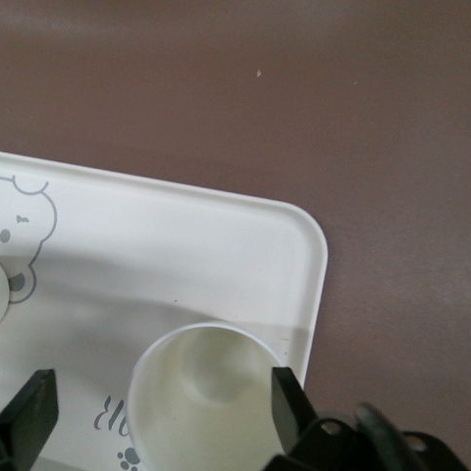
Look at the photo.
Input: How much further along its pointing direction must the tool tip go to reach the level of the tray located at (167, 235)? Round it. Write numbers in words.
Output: ten centimetres
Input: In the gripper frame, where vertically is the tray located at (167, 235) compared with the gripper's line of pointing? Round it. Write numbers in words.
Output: up: five centimetres
